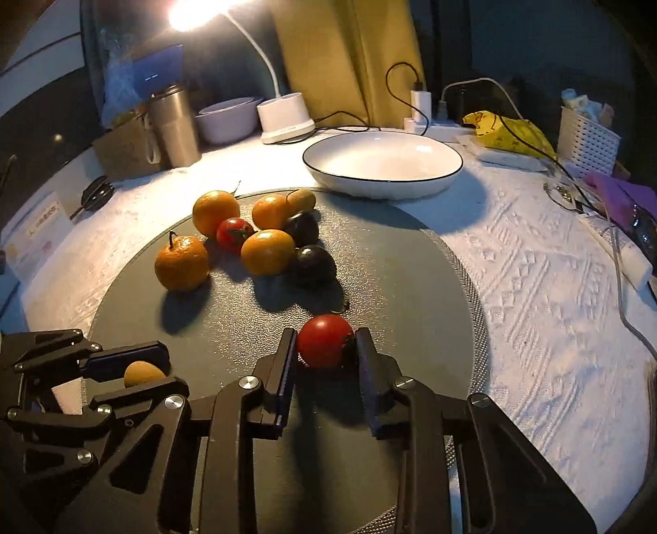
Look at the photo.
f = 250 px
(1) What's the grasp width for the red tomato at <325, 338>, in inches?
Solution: About 1.0 inches.
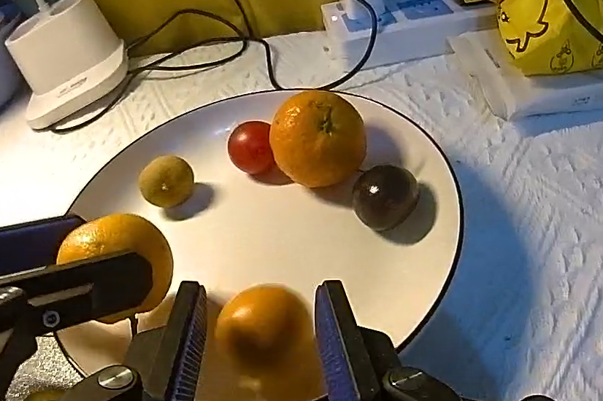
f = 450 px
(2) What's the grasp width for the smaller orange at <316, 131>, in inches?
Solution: About 1.7 inches.
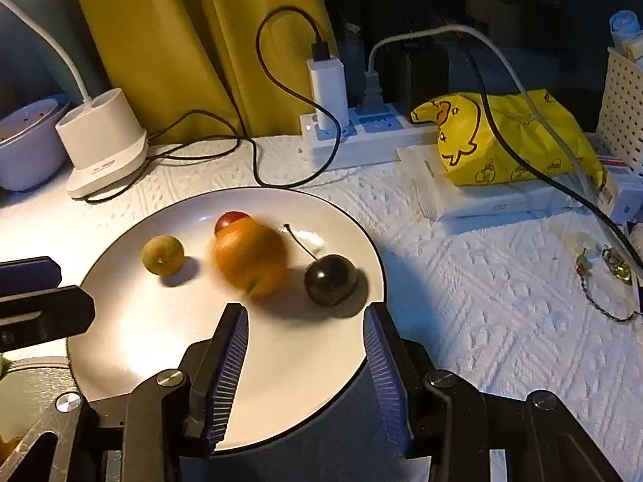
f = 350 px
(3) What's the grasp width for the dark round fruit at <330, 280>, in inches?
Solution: About 1.1 inches.
